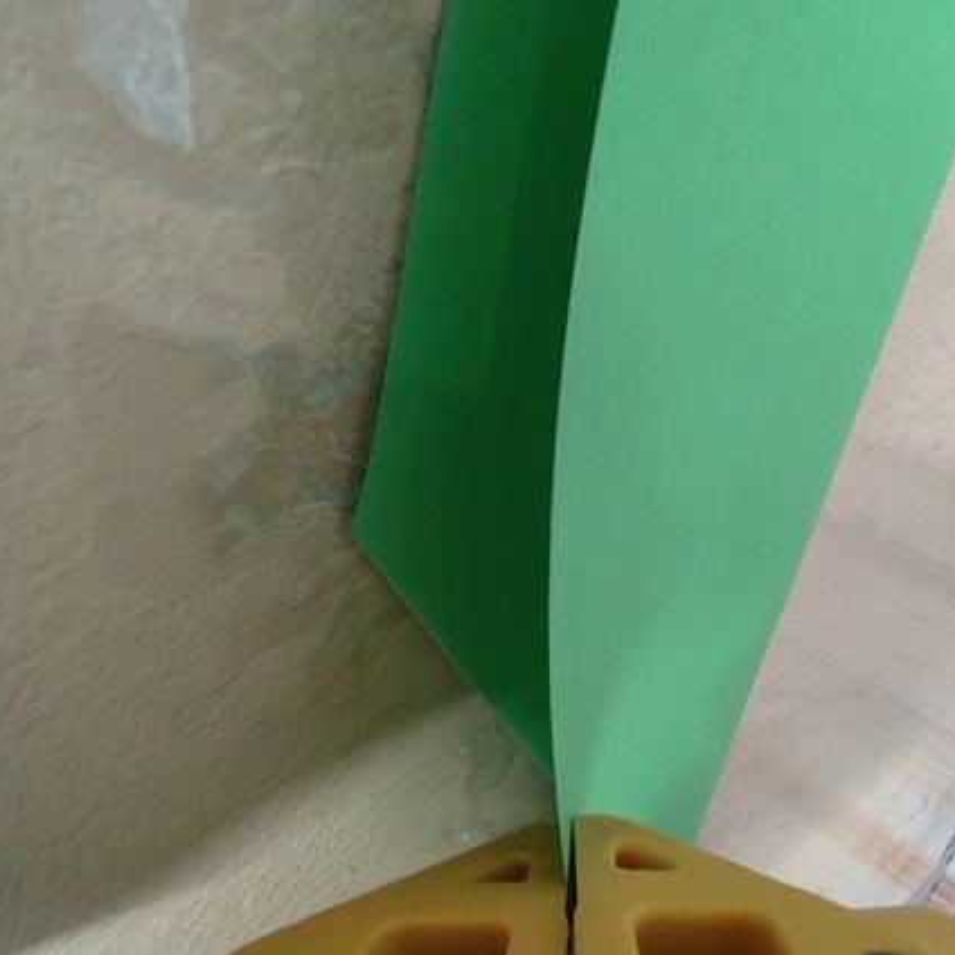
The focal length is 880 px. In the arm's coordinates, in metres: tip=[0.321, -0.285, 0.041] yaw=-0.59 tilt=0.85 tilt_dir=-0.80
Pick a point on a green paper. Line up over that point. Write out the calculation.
Green paper: at (629, 361)
Where the gripper would land: (421, 740)
Error right in the image ≈ 0.015 m
Error up in the image ≈ 0.050 m
Image right, in the arm's axes = (cos(yaw), sin(yaw)) = (cos(-0.59), sin(-0.59)) = (0.831, -0.556)
Image up, in the arm's axes = (-sin(yaw), cos(yaw)) = (0.556, 0.831)
Move = error right × image right + error up × image up = 0.015 × (0.831, -0.556) + 0.050 × (0.556, 0.831) = (0.040, 0.033) m
New position = tip + move = (0.321, -0.285) + (0.040, 0.033) = (0.361, -0.252) m
Length of the move = √(0.040² + 0.033²) = 0.052 m
Lined up to begin with (within 0.02 m)? 0.052 ≥ 0.02, so no
